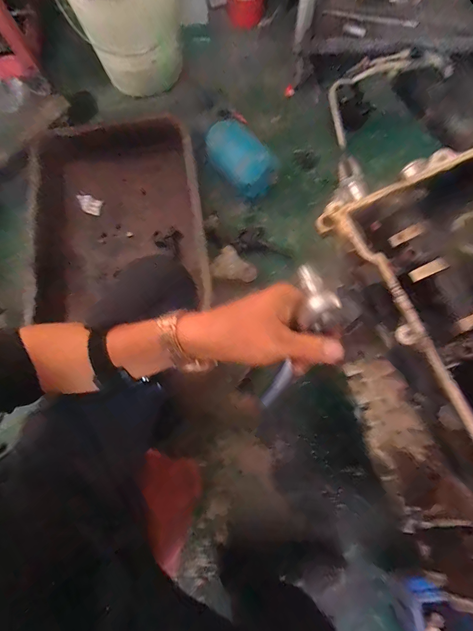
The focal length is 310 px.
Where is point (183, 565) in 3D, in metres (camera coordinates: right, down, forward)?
(-0.112, 0.527, 0.654)

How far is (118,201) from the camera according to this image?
0.95 metres

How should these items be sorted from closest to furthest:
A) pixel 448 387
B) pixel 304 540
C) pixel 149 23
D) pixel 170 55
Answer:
1. pixel 448 387
2. pixel 304 540
3. pixel 149 23
4. pixel 170 55

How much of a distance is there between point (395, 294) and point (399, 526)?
59.4 centimetres

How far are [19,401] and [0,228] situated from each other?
2.821 ft

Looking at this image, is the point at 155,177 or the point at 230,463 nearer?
the point at 230,463

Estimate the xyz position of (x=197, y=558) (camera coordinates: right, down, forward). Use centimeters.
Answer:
(-8.4, 52.0, 66.4)

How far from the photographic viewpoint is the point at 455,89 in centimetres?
91.5

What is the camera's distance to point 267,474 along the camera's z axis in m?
0.73

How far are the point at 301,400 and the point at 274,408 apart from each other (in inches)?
2.66

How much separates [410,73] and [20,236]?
1.25m

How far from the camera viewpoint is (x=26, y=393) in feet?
1.13

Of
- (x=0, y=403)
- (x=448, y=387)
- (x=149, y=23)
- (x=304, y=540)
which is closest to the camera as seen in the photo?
(x=448, y=387)

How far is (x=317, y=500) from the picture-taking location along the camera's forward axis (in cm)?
69.4

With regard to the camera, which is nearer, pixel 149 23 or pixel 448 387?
pixel 448 387

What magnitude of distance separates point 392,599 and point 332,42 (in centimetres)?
139.1

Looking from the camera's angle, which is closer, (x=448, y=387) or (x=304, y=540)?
(x=448, y=387)

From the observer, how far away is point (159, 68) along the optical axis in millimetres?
930

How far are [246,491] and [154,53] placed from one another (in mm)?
1200

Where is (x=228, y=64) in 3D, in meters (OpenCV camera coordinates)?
(-0.026, -0.825, 1.019)

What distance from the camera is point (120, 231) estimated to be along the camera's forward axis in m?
0.89

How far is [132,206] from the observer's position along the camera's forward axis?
951mm

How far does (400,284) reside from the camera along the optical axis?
0.908ft
